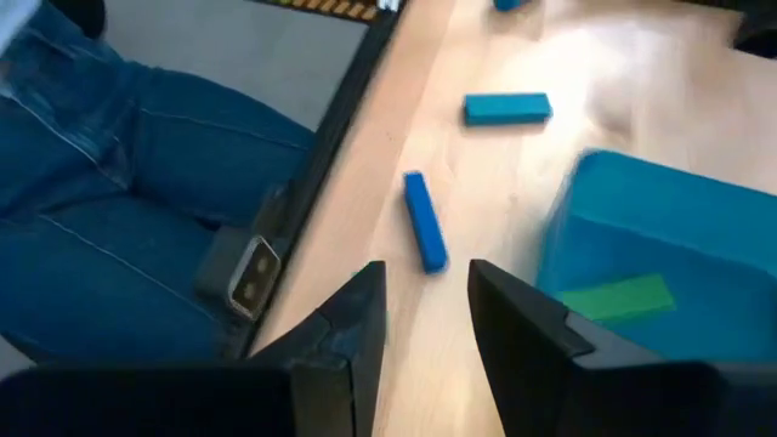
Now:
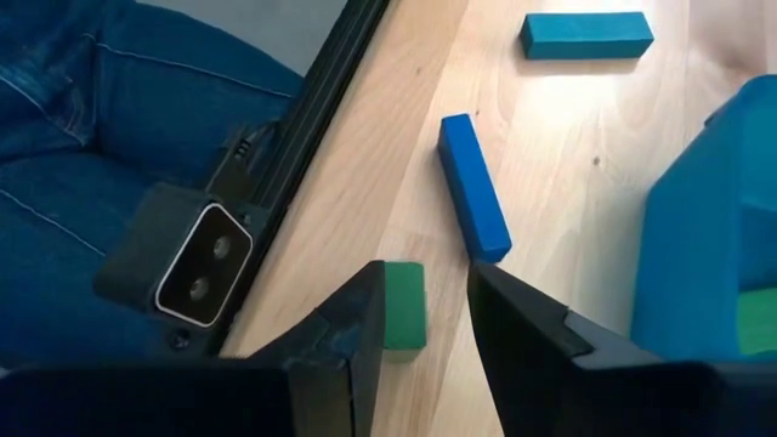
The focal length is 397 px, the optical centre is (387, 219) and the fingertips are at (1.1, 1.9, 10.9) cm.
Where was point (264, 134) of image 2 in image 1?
[285, 189]
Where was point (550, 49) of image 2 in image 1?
[482, 119]
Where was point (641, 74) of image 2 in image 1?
[547, 136]
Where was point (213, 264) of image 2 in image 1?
[257, 275]
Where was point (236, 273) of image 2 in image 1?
[269, 282]
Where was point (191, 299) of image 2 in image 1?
[245, 298]
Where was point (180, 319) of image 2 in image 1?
[239, 311]
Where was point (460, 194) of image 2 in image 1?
[416, 226]
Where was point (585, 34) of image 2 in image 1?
[506, 109]
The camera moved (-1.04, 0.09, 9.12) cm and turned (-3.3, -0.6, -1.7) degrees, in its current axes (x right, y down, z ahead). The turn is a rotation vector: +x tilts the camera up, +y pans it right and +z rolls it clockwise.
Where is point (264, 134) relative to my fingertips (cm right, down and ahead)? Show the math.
Match in image 1: (285, 189)
Lens distortion: small
Without the rotation = (285, 189) rotated by (3.3, 0.6, 1.7) degrees = (290, 163)
Shift in y = 163 - 134 = 29 px
Pixels from centre = 163 - 219 = -56 px
Depth = (focal length · move down - pixels from centre · move ahead) / shift = (397 · 0.09 - (-56) · 9.12) / 29 = (35.73 - (-510.72)) / 29 = 546.45 / 29 = 18.8 cm
Right of the camera = (x - centre x) · depth / focal length = (264 - 387) · 18.8 / 397 = -5.8 cm
Down from the camera = (y - centre y) · depth / focal length = (134 - 219) · 18.8 / 397 = -4.0 cm
Offset = (right, down, depth) - fingertips = (-5.8, -4.0, 18.8) - (1.1, 1.9, 10.9) = (-6.9, -5.9, 7.9) cm
Would the fingertips close on that exact spot? no
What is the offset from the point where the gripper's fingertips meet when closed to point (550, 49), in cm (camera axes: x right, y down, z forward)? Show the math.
Match in image 1: (482, 119)
Lens distortion: small
Without the rotation = (482, 119) rotated by (3.3, 0.6, 1.7) degrees = (491, 97)
Shift in x = 491 - 550 = -59 px
Pixels from centre = 491 - 387 = 104 px
Depth = (focal length · move right - pixels from centre · move ahead) / shift = (397 · (-1.04) - 104 · 9.12) / (-59) = (-412.88 - 948.48) / (-59) = -1361.36 / (-59) = 23.1 cm
Right of the camera ≈ 9.6 cm
Down from the camera ≈ -10.0 cm
Offset = (right, down, depth) - fingertips = (9.6, -10.0, 23.1) - (1.1, 1.9, 10.9) = (8.5, -11.9, 12.2) cm
Would the fingertips close on that exact spot? no
